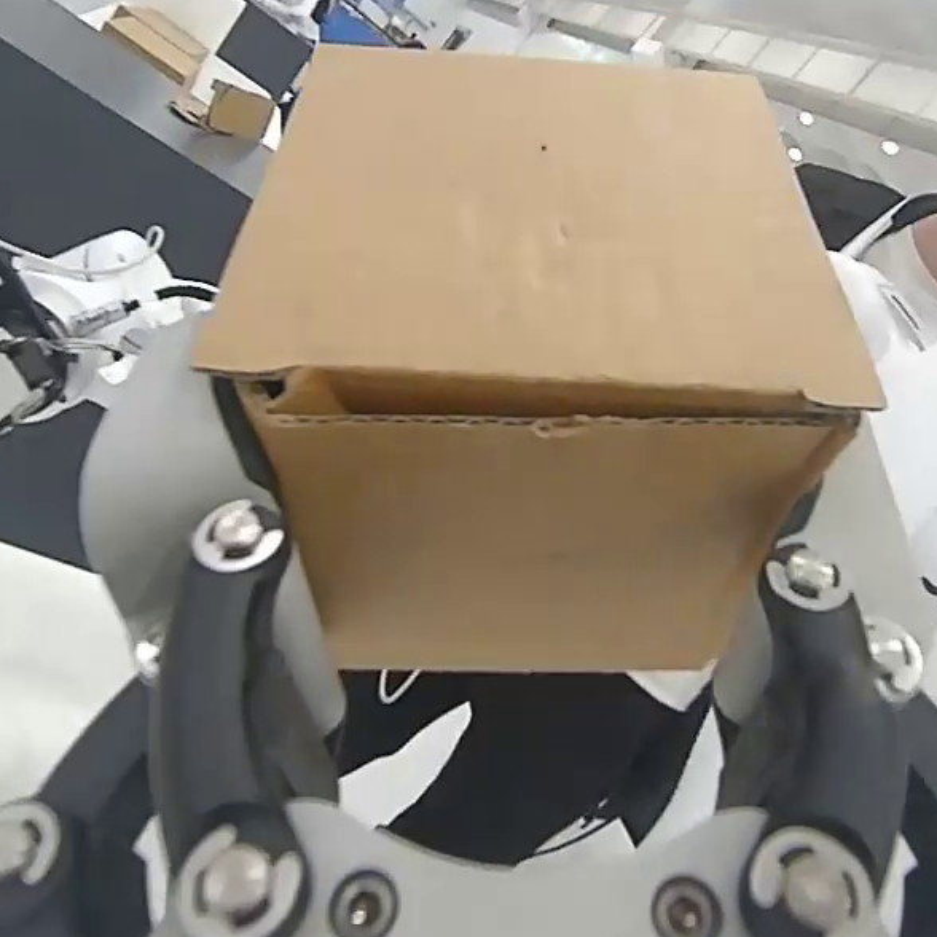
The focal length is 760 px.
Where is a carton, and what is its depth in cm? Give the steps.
Location: (537, 337)
Opposite edges: (197, 346), (881, 394)
Span in the image = sqrt((881 - 197)^2 + (394 - 346)^2) = 686 px
Physical span ≈ 8.2 cm
Distance from the camera = focal length * physical span / span in the image = 760 * 8.2 / 686 = 9.1 cm
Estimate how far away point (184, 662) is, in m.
0.078
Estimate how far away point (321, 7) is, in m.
5.260
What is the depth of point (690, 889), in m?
0.061
